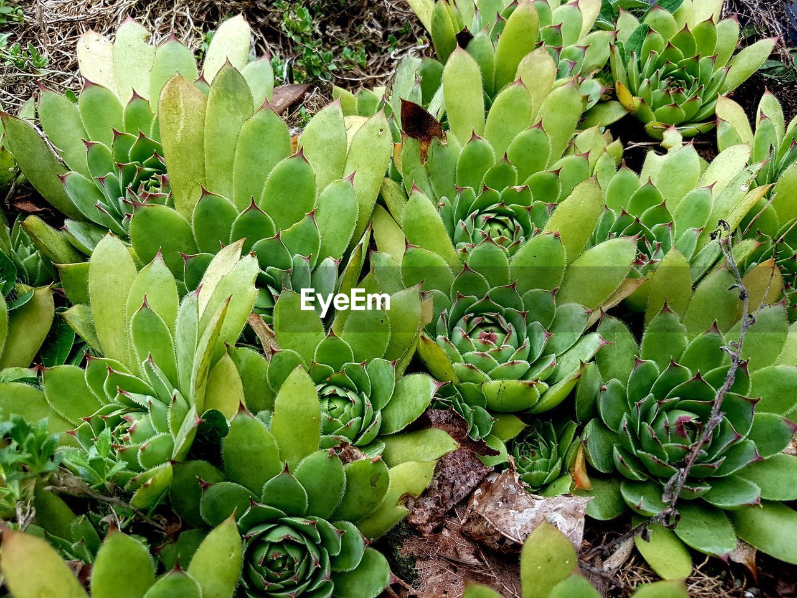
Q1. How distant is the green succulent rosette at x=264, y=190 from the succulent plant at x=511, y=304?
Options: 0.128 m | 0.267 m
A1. 0.128 m

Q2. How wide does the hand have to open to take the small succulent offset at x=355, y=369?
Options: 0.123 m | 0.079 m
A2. 0.079 m

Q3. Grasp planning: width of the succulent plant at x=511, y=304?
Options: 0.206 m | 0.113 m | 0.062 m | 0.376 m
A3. 0.113 m

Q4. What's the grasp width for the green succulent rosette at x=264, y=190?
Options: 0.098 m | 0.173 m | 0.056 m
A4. 0.098 m

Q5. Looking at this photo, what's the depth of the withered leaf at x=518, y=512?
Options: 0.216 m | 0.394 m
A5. 0.394 m

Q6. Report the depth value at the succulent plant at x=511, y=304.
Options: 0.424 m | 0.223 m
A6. 0.424 m

